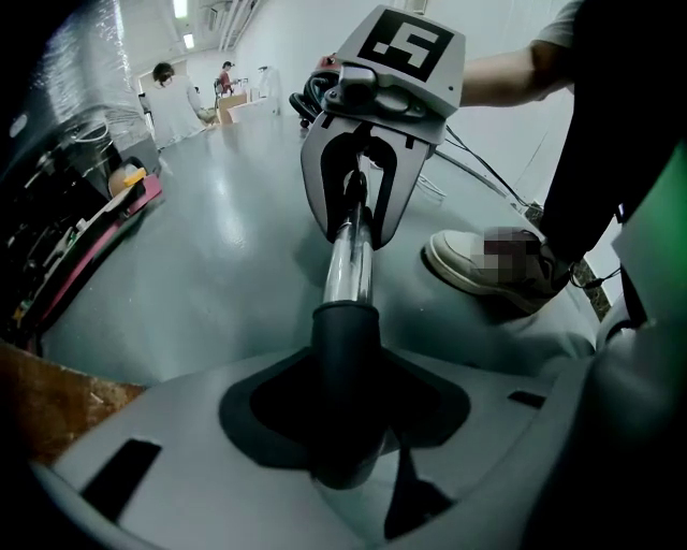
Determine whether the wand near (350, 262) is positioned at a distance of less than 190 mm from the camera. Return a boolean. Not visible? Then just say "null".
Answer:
true
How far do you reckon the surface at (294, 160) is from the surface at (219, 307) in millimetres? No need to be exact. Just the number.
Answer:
469
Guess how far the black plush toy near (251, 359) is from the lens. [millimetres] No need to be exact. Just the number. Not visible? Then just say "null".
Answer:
null
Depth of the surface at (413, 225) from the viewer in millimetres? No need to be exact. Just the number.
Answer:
304
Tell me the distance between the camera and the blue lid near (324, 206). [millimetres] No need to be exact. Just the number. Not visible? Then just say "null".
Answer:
null
